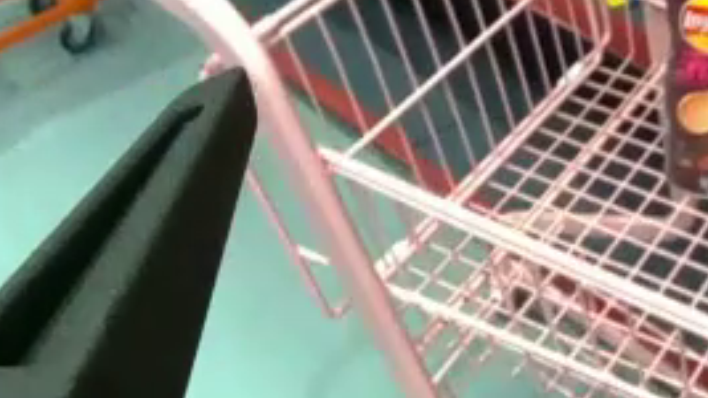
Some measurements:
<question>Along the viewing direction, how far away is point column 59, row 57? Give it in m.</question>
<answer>Approximately 1.751 meters</answer>
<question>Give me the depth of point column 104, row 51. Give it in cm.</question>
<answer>Approximately 173.4 centimeters</answer>
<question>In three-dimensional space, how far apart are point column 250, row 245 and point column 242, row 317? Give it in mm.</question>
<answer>Approximately 124 millimeters</answer>
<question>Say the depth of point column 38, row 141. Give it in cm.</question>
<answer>Approximately 161.2 centimeters</answer>
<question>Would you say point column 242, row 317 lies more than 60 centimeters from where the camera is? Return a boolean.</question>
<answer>True</answer>
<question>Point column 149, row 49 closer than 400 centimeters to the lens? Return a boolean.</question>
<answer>True</answer>
